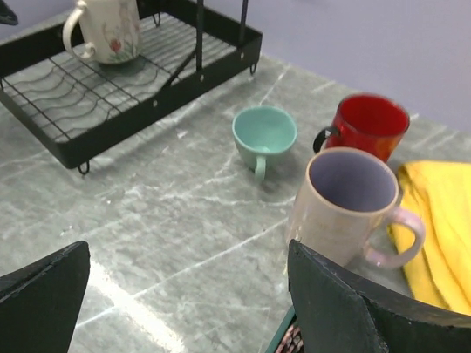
> If you cut out the beige mug located at (347,195) and the teal mug located at (264,130) and pasted them in a row reversing their left-to-right order, which would be leftmost, the teal mug located at (264,130) or the beige mug located at (347,195)?
The beige mug.
> Would pushing the teal mug located at (264,130) toward the red mug located at (371,124) send it rightward in this image?
Yes.
> From the middle of the image, which direction, left or right, should a sideways sweep go so that it meets the red mug located at (371,124) on its way to the border?
Right.
> If a conveyor moved the beige mug located at (347,195) sideways until it reached the gripper, would it carry the beige mug located at (347,195) left or right in the camera image?
Left.
